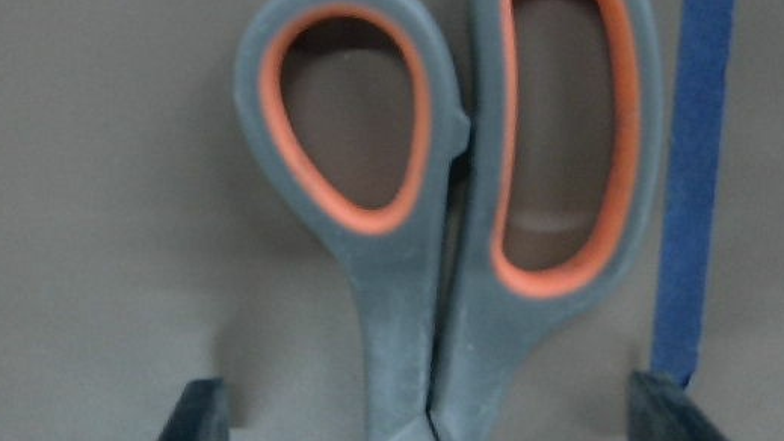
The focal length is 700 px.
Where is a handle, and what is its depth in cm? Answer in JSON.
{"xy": [505, 308], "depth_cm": 14.0}
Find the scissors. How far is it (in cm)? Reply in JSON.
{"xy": [440, 361], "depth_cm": 14.2}
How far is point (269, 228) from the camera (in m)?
0.143
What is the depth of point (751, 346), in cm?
14.4
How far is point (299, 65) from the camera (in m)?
0.137
